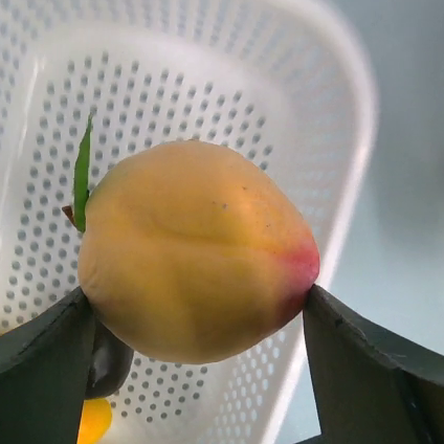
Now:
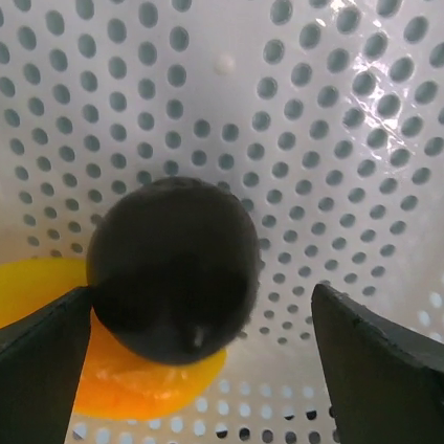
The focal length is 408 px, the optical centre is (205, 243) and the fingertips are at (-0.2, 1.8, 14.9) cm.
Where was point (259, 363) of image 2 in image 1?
[133, 438]
